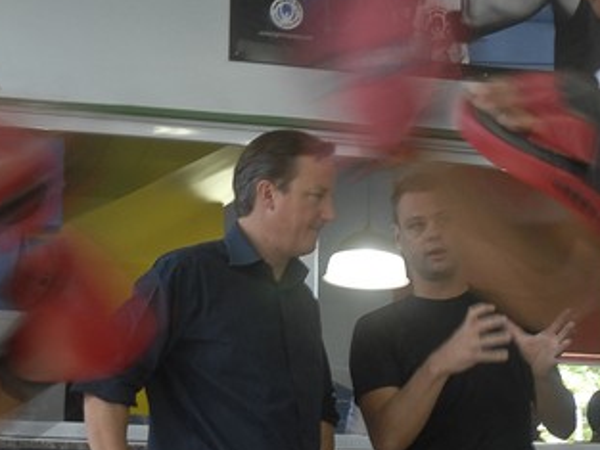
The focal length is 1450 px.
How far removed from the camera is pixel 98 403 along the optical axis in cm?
363

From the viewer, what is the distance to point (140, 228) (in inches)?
254

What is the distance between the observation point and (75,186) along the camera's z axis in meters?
5.68

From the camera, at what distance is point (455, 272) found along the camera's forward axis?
395 centimetres

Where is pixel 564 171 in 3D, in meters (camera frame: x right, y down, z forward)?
(0.31, -0.06, 1.71)

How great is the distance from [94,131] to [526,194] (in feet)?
9.86

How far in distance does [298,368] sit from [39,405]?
64.4 inches

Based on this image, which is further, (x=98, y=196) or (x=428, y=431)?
(x=98, y=196)

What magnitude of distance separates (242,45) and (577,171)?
12.1 feet

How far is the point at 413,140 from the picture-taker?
7.28 ft

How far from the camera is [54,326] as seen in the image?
229cm

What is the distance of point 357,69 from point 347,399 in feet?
10.8

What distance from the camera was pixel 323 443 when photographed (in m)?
4.05

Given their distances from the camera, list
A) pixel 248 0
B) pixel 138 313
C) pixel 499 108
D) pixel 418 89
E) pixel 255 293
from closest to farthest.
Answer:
pixel 499 108 → pixel 418 89 → pixel 138 313 → pixel 255 293 → pixel 248 0

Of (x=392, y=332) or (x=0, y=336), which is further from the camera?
(x=392, y=332)

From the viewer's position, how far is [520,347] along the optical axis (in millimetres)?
3685

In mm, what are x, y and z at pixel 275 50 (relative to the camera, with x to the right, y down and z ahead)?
(-91, -640, 5306)

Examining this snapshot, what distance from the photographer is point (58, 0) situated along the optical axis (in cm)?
521

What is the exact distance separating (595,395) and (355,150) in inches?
136

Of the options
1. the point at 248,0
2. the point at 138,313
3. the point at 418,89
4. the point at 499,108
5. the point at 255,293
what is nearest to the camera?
the point at 499,108

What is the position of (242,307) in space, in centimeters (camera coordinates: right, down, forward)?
(-15, 21, 367)

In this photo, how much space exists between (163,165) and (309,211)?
2.03 meters

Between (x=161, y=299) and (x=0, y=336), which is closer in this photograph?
(x=0, y=336)
